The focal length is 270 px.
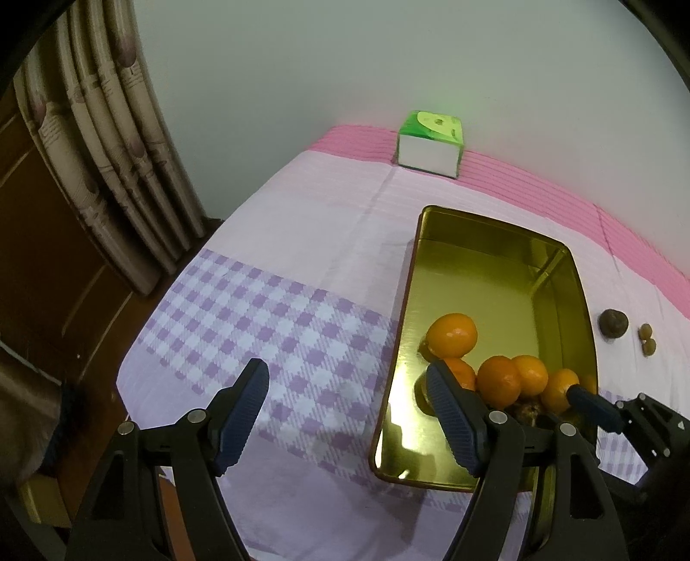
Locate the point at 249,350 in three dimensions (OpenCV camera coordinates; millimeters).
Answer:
(-84, 51, 215)

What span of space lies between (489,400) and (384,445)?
0.266ft

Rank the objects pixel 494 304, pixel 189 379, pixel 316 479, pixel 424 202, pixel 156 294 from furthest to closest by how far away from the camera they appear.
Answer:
pixel 156 294 > pixel 424 202 > pixel 494 304 > pixel 189 379 > pixel 316 479

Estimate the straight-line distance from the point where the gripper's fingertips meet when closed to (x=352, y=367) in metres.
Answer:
0.078

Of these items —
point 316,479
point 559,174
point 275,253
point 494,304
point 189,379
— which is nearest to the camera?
point 316,479

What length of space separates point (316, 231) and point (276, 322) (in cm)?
11.8

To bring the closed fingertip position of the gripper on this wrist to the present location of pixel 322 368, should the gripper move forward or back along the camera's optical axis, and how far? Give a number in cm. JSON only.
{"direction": "forward", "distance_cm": 7.4}

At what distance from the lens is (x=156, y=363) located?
206 mm

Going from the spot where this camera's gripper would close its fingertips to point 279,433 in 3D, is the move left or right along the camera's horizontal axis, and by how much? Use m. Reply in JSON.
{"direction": "left", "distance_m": 0.050}

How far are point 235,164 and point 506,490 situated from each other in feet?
2.853

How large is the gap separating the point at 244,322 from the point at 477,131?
0.484 m

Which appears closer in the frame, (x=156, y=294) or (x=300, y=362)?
(x=300, y=362)

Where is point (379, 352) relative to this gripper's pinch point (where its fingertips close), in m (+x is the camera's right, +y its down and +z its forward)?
(0.028, 0.015, 0.080)

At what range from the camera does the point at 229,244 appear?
11.32 inches

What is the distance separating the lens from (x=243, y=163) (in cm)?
67.7

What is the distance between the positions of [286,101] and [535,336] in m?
0.621

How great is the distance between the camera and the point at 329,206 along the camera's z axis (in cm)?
31.6

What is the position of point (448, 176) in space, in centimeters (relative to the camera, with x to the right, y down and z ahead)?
(15.8, -17.6, 35.7)

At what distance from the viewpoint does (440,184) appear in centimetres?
34.3

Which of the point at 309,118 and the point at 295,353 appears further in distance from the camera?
the point at 309,118

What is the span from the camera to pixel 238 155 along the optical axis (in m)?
0.656

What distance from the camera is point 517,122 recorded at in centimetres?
32.0

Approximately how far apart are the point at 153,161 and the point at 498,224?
1025mm

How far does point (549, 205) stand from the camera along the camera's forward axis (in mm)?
324

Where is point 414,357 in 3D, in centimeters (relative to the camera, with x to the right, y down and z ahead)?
(5.6, 5.3, 20.6)

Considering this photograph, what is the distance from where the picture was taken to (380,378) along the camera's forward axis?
7.83 inches

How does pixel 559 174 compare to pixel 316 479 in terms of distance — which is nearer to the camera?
pixel 316 479
